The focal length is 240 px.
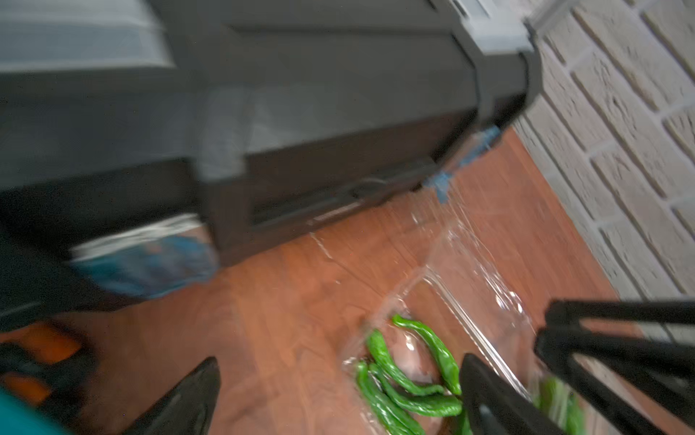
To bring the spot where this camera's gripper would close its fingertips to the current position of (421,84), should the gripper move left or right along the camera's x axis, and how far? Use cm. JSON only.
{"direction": "right", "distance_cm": 4.7}

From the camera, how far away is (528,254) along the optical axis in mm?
389

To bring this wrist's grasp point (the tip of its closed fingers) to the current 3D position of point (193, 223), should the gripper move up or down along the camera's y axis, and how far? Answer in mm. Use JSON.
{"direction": "up", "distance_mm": 50}

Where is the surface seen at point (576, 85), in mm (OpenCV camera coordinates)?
(437, -241, 455)

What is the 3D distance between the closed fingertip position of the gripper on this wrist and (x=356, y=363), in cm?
17.0

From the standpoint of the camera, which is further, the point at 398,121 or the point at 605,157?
the point at 605,157

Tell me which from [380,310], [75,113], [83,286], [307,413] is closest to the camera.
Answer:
[75,113]

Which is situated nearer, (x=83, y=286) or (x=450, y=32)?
(x=83, y=286)

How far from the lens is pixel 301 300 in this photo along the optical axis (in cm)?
24.8

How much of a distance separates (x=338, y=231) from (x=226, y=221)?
17.9 cm

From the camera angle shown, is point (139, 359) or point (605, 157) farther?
point (605, 157)

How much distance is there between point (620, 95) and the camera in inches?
16.38

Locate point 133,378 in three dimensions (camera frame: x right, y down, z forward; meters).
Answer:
(-0.162, 0.112, 0.187)

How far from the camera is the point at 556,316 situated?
135 millimetres

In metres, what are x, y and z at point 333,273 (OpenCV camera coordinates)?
(-0.010, 0.052, 0.269)

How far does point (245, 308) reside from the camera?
0.229m

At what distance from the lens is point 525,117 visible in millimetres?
532

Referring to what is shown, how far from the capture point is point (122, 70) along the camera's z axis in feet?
0.266

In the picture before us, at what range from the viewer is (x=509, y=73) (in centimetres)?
19.0

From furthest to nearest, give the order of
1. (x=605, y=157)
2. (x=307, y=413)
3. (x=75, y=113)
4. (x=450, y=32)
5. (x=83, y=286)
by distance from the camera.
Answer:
(x=605, y=157), (x=307, y=413), (x=450, y=32), (x=83, y=286), (x=75, y=113)

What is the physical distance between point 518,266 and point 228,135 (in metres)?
0.426

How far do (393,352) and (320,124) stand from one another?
0.234 metres

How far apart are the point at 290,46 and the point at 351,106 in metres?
0.037

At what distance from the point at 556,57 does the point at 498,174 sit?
0.251m

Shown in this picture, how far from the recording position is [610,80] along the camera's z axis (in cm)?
42.0

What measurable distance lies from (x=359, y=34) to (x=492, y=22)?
0.469ft

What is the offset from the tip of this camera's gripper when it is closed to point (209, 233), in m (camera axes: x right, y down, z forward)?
(-0.065, -0.046, 0.024)
